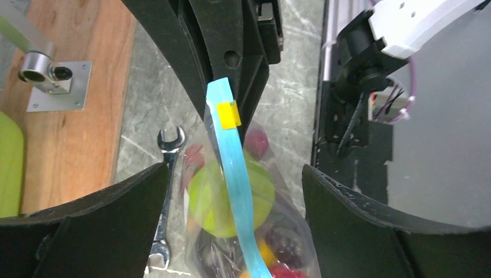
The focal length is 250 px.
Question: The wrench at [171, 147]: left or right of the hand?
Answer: Pretty sure it's left.

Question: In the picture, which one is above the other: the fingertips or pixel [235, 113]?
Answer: Pixel [235, 113] appears above the fingertips in the picture.

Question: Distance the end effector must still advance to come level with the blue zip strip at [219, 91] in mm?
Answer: About 23 millimetres.

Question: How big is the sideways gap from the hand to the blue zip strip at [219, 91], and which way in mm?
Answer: It's 8 millimetres left.

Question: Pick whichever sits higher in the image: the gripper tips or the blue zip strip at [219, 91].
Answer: The blue zip strip at [219, 91] is higher in the image.

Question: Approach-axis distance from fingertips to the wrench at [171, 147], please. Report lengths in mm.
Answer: 170 millimetres in the pointing direction.

